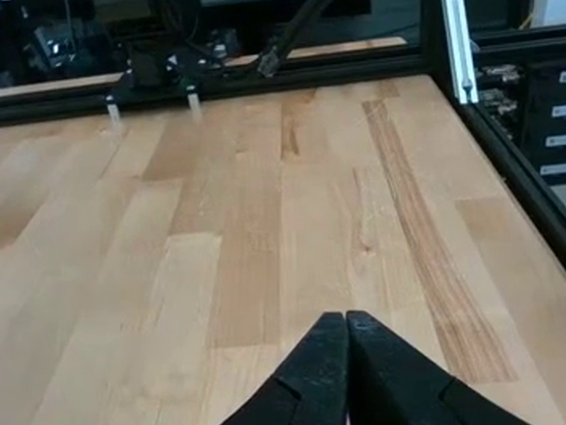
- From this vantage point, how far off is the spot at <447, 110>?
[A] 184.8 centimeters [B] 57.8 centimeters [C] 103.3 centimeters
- B
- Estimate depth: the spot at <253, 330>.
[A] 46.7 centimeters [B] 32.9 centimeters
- B
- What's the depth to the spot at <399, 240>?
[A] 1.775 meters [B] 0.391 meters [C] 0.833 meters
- B
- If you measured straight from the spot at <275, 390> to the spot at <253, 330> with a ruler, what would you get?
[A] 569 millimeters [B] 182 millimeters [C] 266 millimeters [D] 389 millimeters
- C
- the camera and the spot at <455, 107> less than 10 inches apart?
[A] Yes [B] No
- B
